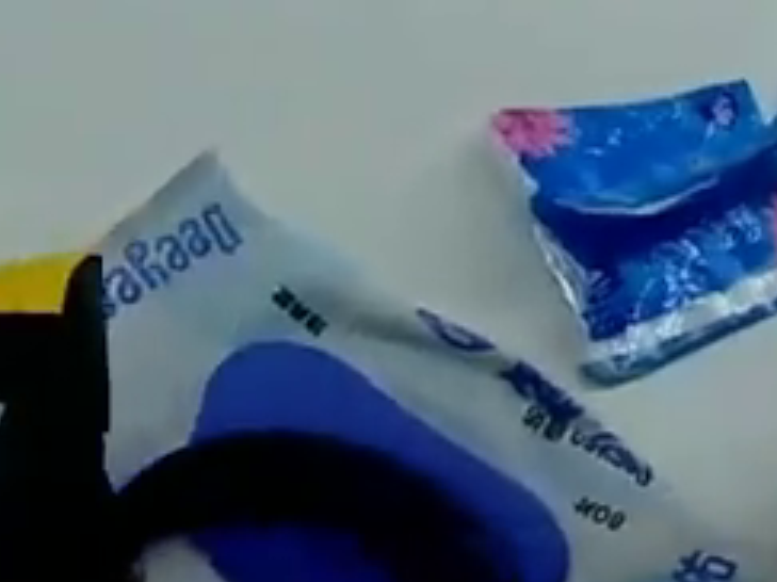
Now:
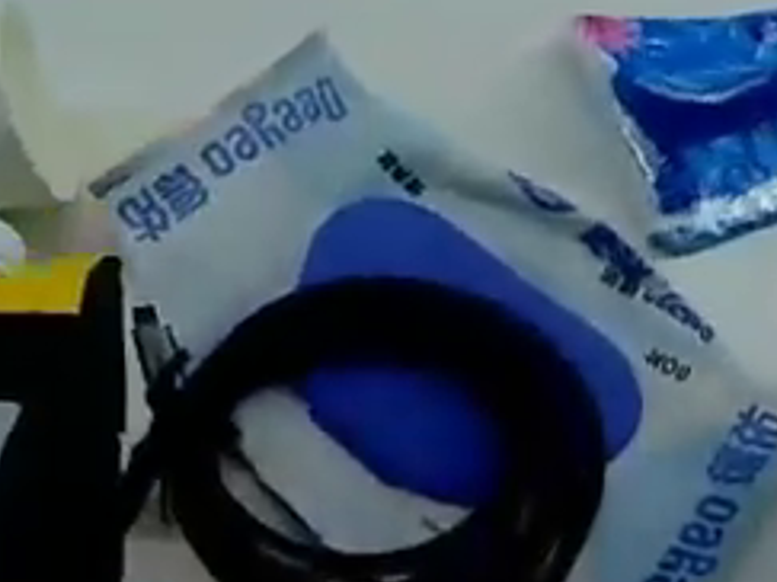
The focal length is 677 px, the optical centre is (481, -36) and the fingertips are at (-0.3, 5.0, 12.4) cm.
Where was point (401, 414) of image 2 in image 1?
[306, 571]
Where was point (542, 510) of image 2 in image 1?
out of view
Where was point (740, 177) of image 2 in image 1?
[684, 290]
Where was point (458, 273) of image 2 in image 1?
[360, 425]
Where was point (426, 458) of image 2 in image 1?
out of view
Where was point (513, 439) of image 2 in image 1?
out of view
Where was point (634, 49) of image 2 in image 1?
[566, 147]
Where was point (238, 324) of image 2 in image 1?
[134, 476]
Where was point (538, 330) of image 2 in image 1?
[447, 489]
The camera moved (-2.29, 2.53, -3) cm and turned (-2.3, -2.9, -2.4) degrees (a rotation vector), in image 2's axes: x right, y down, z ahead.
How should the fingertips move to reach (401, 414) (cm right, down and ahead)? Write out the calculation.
In image 1: (306, 571)
Lens distortion: too large to triangulate
Depth ≈ 15.0 cm
Right of the camera ≈ -2.1 cm
Down from the camera ≈ 12.0 cm
Offset = (right, down, depth) − fingertips = (-2.1, 12.0, 15.0) − (-0.3, 5.0, 12.4) = (-1.8, 7.0, 2.6) cm
If I closed now, would that point be between the fingertips? no
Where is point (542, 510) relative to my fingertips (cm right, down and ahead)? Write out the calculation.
In image 1: out of view, so can't triangulate
Depth ≈ 13.0 cm
Right of the camera ≈ 1.6 cm
Down from the camera ≈ 13.9 cm
Offset = (right, down, depth) − fingertips = (1.6, 13.9, 13.0) − (-0.3, 5.0, 12.4) = (1.9, 8.9, 0.6) cm
If I closed now, would that point be between the fingertips? no
